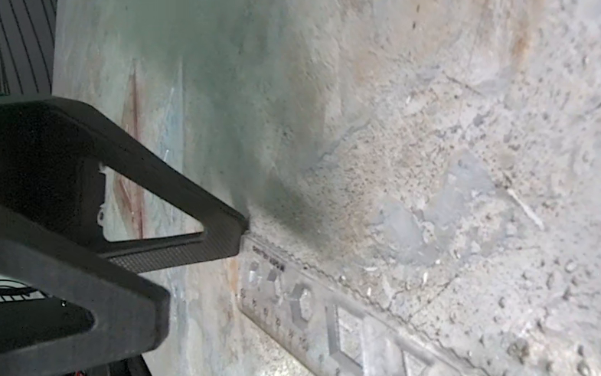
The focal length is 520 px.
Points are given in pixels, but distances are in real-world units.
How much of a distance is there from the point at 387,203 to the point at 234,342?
0.348 ft

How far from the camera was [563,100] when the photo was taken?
0.090 meters

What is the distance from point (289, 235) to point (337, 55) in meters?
0.057

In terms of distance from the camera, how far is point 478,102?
108 mm

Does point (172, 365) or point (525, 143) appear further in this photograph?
point (172, 365)

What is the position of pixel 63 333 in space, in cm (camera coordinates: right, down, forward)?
(-6.0, 3.7, 15.9)

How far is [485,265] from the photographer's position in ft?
0.344

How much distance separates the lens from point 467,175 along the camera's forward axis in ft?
0.361

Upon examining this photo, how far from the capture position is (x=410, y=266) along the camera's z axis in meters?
0.126

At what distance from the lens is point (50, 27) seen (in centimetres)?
64.5

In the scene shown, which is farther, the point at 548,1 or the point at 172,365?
the point at 172,365

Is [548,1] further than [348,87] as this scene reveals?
No

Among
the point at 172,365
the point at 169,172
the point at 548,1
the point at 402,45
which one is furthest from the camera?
the point at 172,365

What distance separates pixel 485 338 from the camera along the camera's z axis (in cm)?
10.4

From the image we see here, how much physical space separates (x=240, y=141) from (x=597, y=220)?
146mm

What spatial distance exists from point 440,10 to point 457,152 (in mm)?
31

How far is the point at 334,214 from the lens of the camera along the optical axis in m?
0.154

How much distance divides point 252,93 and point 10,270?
89 mm

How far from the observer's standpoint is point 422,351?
121 millimetres

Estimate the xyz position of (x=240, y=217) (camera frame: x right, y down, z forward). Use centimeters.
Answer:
(-1.9, 1.1, 20.6)

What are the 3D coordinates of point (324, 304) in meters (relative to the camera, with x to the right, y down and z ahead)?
(0.009, 0.033, 0.158)

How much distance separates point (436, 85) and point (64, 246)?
10.3 cm

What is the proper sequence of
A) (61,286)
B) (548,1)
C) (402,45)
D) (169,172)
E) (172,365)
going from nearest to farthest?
(548,1) → (402,45) → (61,286) → (169,172) → (172,365)
